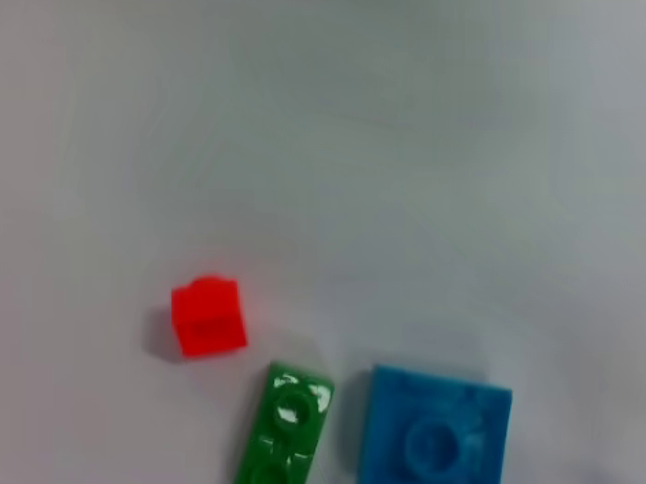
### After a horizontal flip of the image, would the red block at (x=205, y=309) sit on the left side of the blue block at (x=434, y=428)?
no

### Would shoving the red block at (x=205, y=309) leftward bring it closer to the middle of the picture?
no

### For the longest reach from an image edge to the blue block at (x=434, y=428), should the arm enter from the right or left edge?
left

